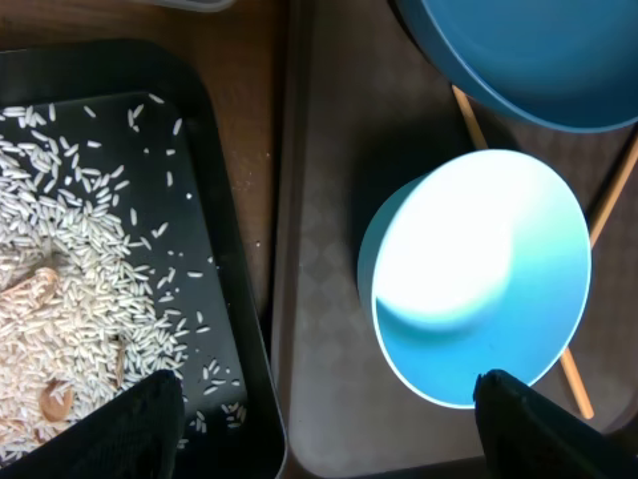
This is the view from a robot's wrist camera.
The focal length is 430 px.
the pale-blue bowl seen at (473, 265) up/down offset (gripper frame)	Down: 45 millimetres
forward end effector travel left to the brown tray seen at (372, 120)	150 millimetres
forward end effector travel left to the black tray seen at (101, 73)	103 millimetres
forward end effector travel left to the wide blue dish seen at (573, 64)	190 millimetres
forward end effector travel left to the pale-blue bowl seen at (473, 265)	137 millimetres
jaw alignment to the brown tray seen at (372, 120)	Right: 23 millimetres and up: 31 millimetres
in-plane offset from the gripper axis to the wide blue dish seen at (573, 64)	Right: 139 millimetres and up: 55 millimetres
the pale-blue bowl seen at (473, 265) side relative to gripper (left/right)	Right
